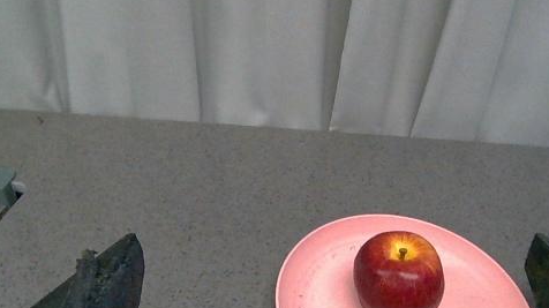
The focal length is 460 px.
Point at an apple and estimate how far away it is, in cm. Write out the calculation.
Pixel: (397, 268)
Edge pixels: (354, 280), (443, 280)
Span in the image = 443 - 354 = 89 px
Actual span ≈ 7.3 cm
Depth = focal length × actual span / span in the image = 460 × 7.3 / 89 = 37.7 cm
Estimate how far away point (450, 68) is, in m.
0.642
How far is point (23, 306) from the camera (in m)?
0.420
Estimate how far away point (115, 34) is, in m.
0.653
